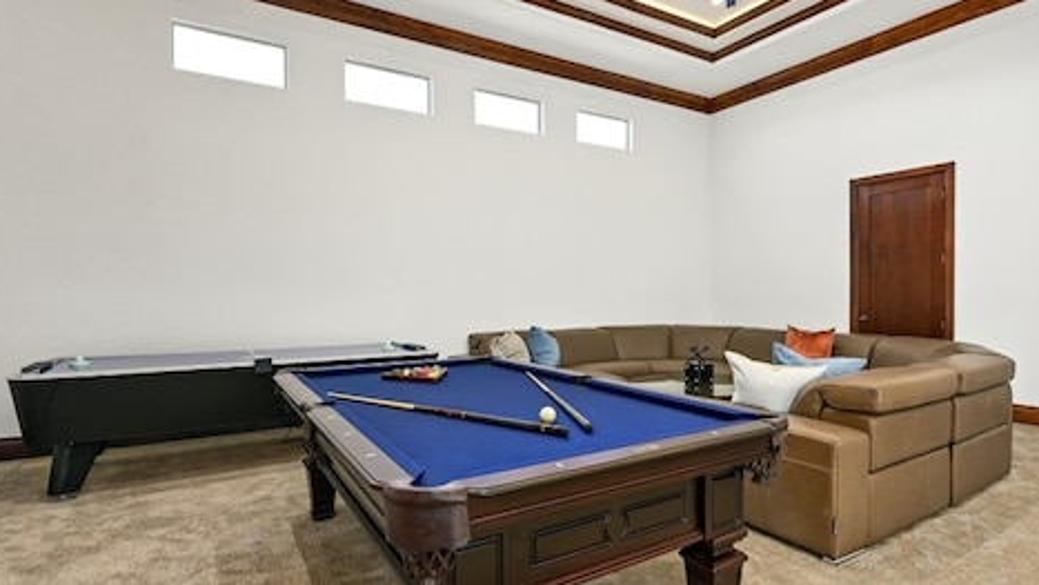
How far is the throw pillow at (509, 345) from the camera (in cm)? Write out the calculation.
Edge pixels: (487, 349), (528, 349)
Actual size ~ 36.6 cm
Apparent size = 528 - 487 = 41 px
Focal length ~ 600 px
Distance = focal length * actual size / apparent size = 600 * 36.6 / 41 = 535.6 cm
